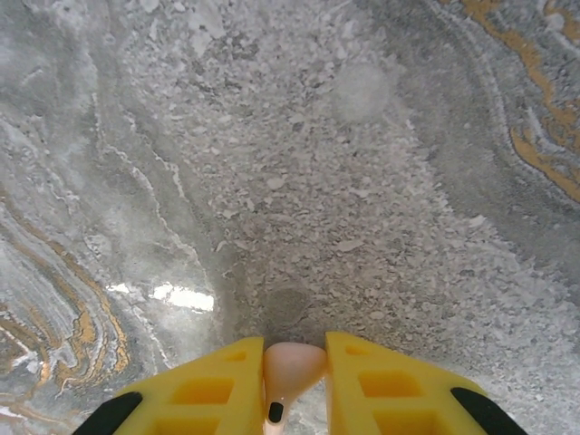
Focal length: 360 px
How far away from the viewer does the table at (362, 180) sit (inches)? No need to be exact. Reply in plain English. Answer: About 3 inches.
Tell me if the pink earbud at (291, 373) is beyond 2 inches from the camera. Answer: yes
From the pink earbud at (291, 373), how far is the table at (362, 180) (inches)? No need to be exact. Reply in plain English. Answer: Somewhere around 2 inches.
What's the length of the vector from the spot at (82, 58) to the spot at (546, 58) (inches)? No need to be exact. Reply in plain English. Answer: approx 4 inches
what is distance of the spot at (546, 58) to the camera
(Unit: inches) No need to be exact. Reply in plain English. Answer: It's 3 inches away.
How far into the scene is the spot at (238, 369), counting from the camera (inches)? No need to be exact. Reply in plain English. Answer: Estimated at 3 inches.
